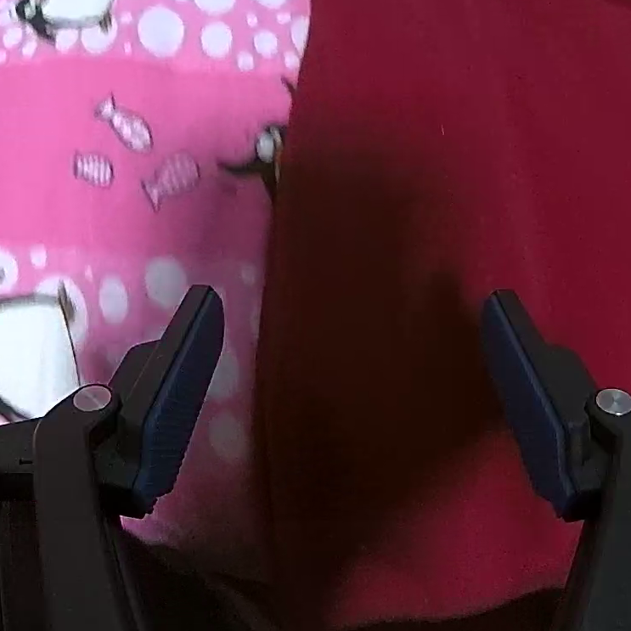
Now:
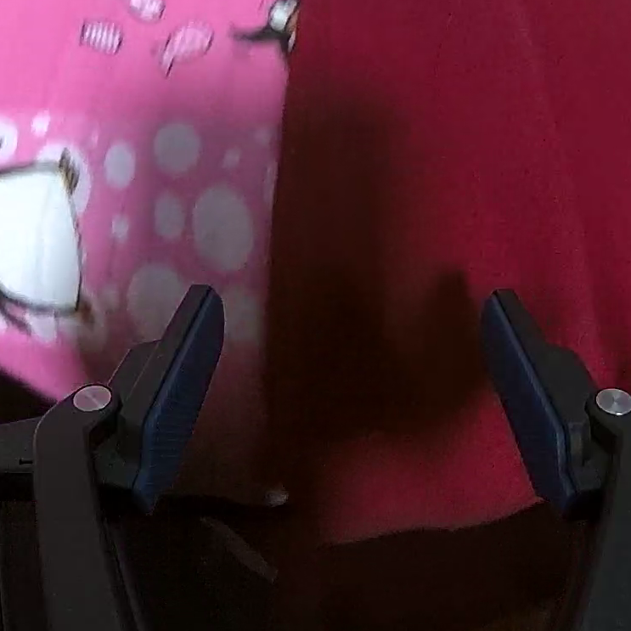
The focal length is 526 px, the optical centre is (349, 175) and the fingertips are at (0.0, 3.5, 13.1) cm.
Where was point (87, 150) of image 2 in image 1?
[82, 284]
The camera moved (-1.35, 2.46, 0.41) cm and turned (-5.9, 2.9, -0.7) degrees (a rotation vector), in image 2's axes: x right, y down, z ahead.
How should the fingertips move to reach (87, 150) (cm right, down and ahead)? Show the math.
Same point in image 1: (82, 284)
Lens distortion: too large to triangulate
Estimated depth ≈ 13.6 cm
Right of the camera ≈ -7.5 cm
Down from the camera ≈ -0.7 cm
From the fingertips = (right, down, depth) - fingertips = (-7.5, -0.7, 13.6) - (0.0, 3.5, 13.1) = (-7.5, -4.2, 0.5) cm
Between the fingers? no
